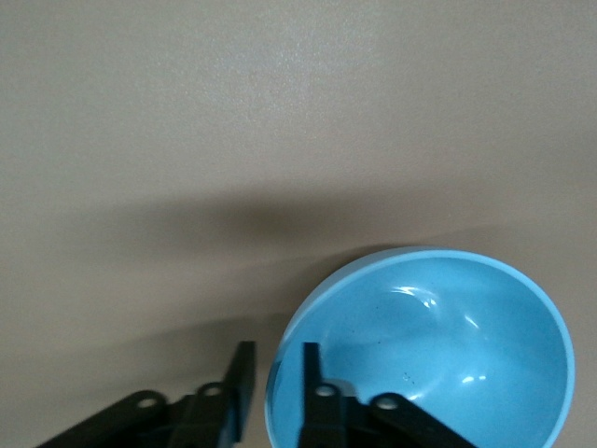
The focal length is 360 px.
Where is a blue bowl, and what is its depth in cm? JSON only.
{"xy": [446, 329], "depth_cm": 18.0}
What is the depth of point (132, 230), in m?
0.17
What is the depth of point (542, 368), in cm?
16.0
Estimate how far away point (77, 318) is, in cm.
18.4
